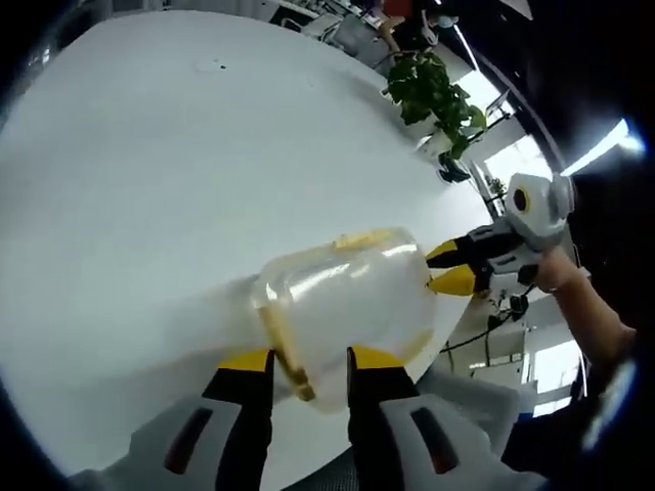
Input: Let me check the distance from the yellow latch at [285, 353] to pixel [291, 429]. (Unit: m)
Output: 0.122m
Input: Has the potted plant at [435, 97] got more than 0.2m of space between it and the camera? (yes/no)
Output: yes
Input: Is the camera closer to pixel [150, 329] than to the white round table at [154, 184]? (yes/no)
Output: yes
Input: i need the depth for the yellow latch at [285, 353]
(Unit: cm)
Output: 10.9cm
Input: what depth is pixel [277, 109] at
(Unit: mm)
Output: 292mm
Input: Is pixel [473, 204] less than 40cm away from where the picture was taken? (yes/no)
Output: no
